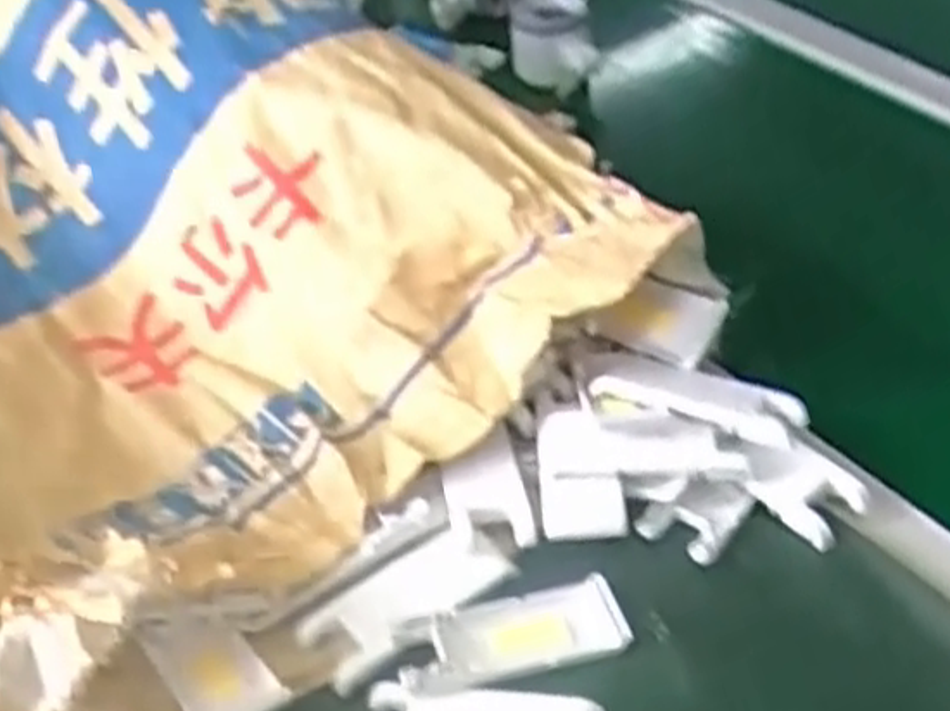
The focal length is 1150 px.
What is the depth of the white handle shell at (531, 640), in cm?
51.3
